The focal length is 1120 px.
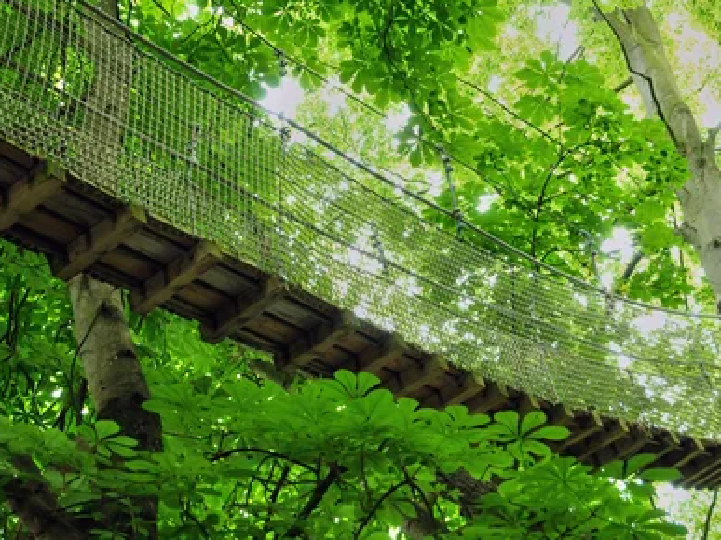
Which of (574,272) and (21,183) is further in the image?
(574,272)

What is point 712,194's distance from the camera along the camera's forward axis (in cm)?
777

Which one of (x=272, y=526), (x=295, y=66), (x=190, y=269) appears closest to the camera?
(x=272, y=526)

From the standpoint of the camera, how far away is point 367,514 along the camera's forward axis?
2.90 m

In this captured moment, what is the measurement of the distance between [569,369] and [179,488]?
2545 mm

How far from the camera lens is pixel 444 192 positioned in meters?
7.38

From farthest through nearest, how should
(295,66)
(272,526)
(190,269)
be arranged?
(295,66) → (190,269) → (272,526)

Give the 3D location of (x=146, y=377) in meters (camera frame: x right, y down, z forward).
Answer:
(-0.69, 0.34, 3.62)

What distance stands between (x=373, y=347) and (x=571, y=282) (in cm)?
172

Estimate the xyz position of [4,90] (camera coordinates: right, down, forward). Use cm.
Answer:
(-103, -52, 326)

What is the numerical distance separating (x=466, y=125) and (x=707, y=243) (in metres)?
2.66

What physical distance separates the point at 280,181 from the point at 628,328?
228 cm

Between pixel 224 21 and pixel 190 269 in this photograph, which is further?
pixel 224 21

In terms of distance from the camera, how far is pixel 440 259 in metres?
4.75

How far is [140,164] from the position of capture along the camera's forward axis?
11.5 feet

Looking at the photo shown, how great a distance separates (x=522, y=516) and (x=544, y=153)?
147 inches

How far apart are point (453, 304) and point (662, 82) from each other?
14.6 feet

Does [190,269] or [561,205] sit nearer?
[190,269]

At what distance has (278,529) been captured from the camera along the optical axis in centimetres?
293

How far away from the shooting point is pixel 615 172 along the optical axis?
21.2 ft

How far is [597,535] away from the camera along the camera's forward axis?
8.95 feet

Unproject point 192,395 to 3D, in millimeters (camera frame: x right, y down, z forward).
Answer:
(-445, 334, 2992)

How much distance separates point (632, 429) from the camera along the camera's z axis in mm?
4908
